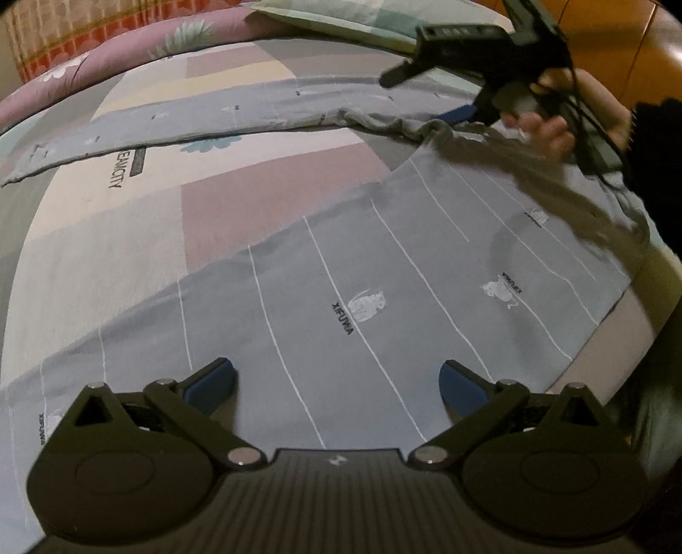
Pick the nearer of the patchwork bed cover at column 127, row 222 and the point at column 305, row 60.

The nearer one is the patchwork bed cover at column 127, row 222.

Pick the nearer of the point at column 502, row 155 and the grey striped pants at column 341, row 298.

The nearer one is the grey striped pants at column 341, row 298.

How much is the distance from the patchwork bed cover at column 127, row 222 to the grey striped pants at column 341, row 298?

Around 17.8 cm, point to point.

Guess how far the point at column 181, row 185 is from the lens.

Looks like 23.4 cm.

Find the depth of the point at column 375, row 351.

Somewhere near 15.5 cm.

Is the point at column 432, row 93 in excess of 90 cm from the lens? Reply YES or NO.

NO

